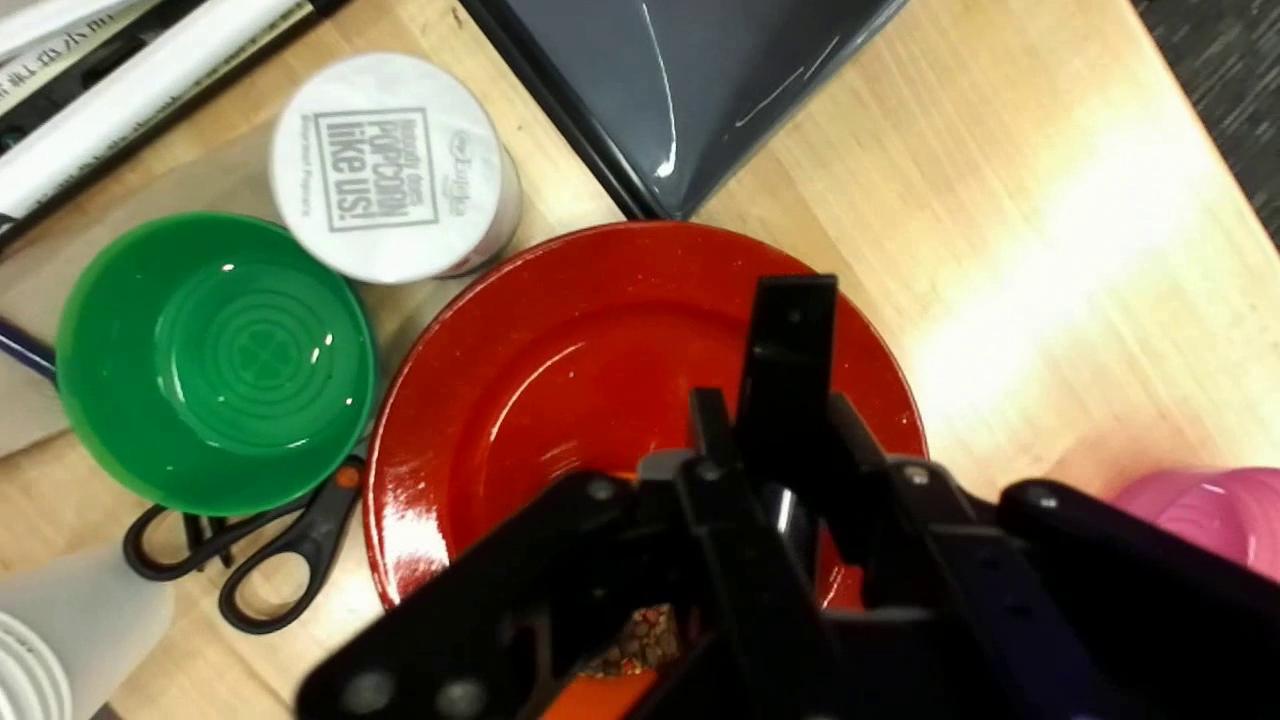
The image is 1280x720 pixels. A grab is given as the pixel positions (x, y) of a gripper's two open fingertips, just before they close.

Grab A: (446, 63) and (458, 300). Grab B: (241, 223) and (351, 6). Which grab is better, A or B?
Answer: A

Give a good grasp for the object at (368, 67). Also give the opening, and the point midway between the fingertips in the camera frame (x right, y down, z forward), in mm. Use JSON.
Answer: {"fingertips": [[352, 285], [469, 80]], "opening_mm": 90, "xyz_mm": [-88, -67, 279]}

